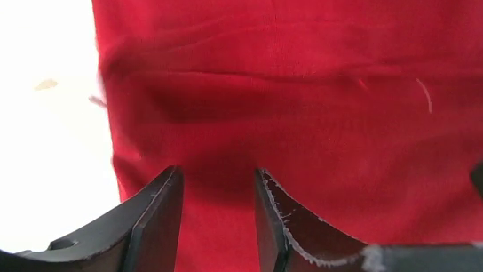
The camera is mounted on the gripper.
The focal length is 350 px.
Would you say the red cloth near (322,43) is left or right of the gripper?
right
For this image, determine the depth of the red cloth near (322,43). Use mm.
around 149 millimetres
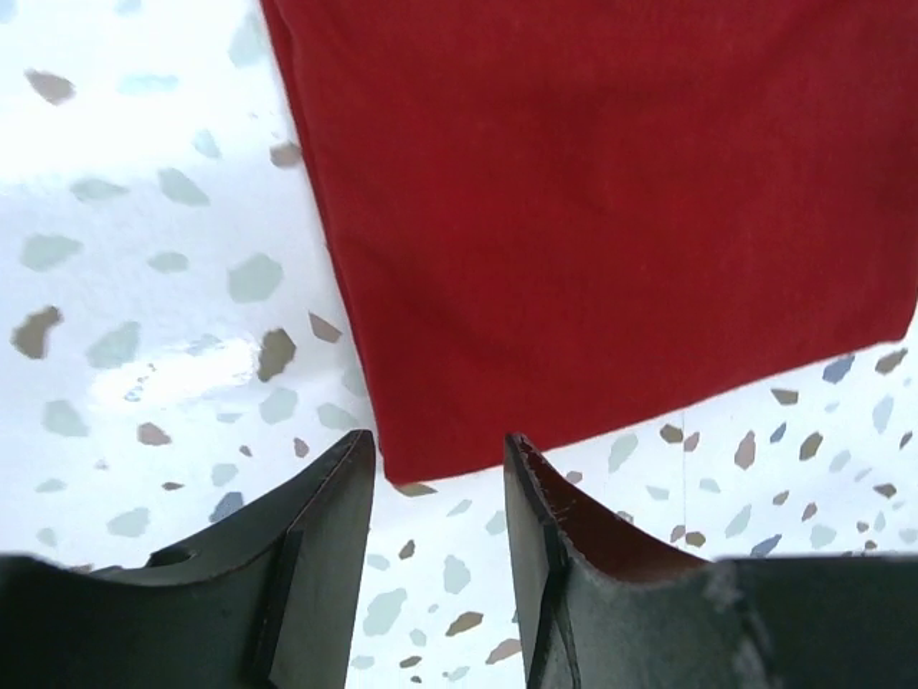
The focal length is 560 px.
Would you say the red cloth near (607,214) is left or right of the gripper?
right
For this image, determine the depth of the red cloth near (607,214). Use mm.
around 202 millimetres
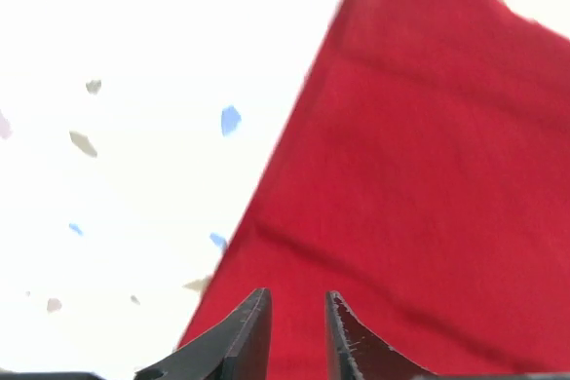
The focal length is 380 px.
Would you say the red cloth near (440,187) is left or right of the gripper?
right
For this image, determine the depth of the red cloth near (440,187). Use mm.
around 225 millimetres
